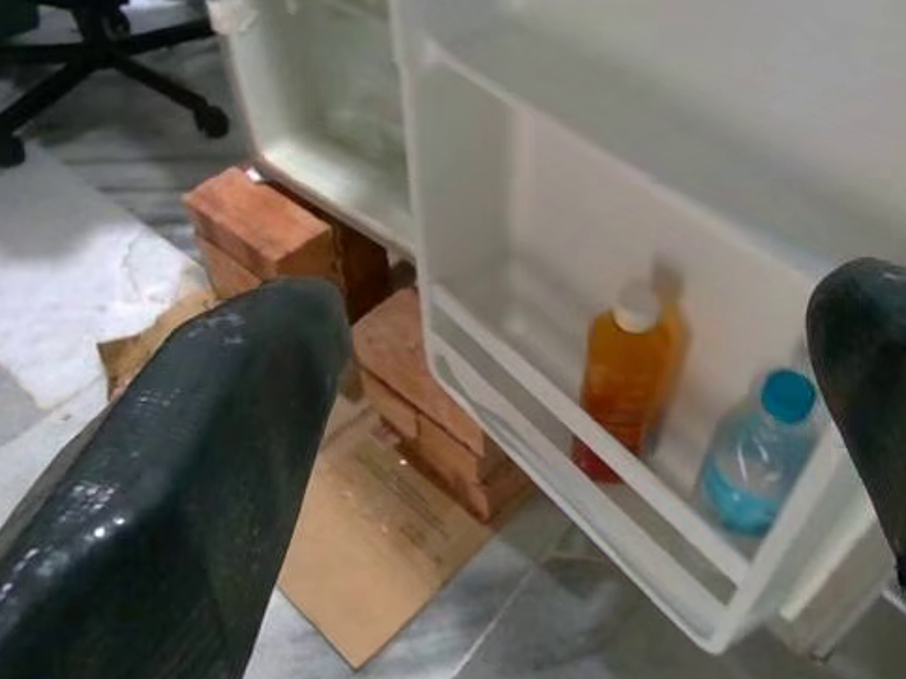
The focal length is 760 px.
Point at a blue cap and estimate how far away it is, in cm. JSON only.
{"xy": [786, 398], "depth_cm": 42.3}
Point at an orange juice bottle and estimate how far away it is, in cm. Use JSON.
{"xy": [629, 361], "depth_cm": 51.2}
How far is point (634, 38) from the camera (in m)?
0.422
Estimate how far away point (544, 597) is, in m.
0.846
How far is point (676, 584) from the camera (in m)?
0.523
